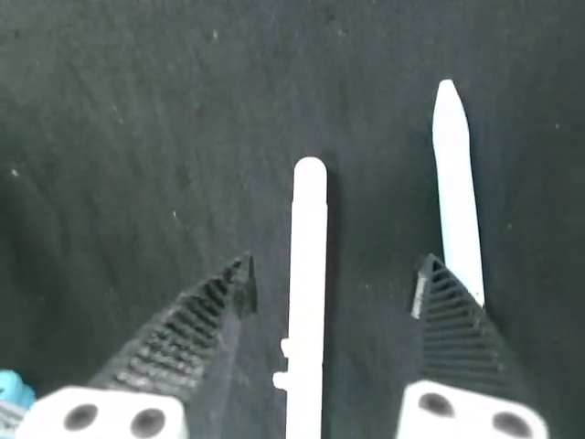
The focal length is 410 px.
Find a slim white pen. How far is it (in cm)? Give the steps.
Location: (462, 251)
Edges: (439, 195), (473, 192)
Span in pixels = sqrt((473 - 439)^2 + (195 - 192)^2) = 34 px
Actual span: about 1.1 cm
Distance = focal length * actual span / span in pixels = 410 * 1.1 / 34 = 13.3 cm
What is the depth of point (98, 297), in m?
0.163
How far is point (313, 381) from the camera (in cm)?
14.7
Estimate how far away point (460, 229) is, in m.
0.140
